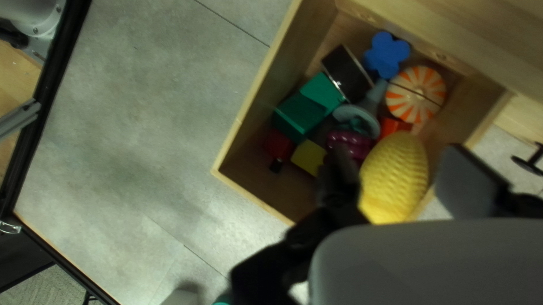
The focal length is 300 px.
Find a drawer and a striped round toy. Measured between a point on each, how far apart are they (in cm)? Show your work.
Drawer: pixel (276, 189), depth ≈ 28.8 cm
Striped round toy: pixel (415, 95), depth ≈ 28.7 cm
Offset across the image ≈ 15.9 cm
Depth offset = 28.8 - 28.7 = 0.1 cm
Distance = √(offset across the image² + depth offset²) = √(15.9² + 0.1²) = 15.9 cm
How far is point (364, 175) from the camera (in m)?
0.259
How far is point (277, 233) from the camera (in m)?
0.411
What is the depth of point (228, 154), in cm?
26.0
